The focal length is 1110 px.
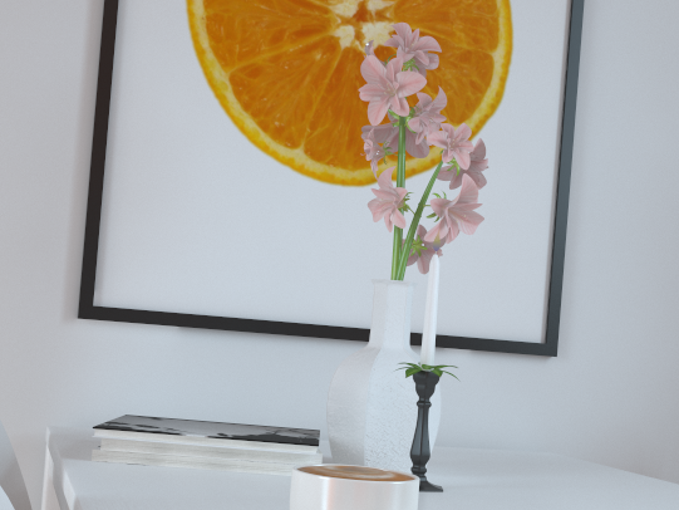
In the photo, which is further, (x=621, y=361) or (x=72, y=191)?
(x=621, y=361)

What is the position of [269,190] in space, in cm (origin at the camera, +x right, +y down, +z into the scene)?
(-11, -10, 176)

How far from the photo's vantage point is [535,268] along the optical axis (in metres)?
1.89

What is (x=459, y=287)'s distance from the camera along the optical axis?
72.9 inches

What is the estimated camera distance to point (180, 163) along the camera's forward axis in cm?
172

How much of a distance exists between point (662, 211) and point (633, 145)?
0.13 meters

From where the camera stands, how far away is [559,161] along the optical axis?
1915 millimetres

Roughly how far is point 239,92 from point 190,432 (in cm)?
67

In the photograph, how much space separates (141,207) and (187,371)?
10.3 inches

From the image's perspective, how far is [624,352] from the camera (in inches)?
76.7

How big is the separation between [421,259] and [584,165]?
618mm

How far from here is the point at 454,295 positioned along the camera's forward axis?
185 centimetres

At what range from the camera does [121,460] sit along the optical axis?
126 centimetres

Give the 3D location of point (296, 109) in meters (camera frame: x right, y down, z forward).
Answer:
(-0.07, -0.23, 1.79)

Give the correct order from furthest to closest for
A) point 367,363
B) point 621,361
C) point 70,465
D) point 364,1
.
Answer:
point 621,361
point 364,1
point 367,363
point 70,465

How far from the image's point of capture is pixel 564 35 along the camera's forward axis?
1.93 meters

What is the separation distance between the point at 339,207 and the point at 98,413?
0.50 metres

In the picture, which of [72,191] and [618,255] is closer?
[72,191]

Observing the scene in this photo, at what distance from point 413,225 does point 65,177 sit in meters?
0.58

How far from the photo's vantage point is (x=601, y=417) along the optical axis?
1928mm

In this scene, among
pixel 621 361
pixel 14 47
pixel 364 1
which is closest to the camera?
pixel 14 47

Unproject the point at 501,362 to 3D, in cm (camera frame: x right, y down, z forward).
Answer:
(27, 18, 188)

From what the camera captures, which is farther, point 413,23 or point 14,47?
point 413,23
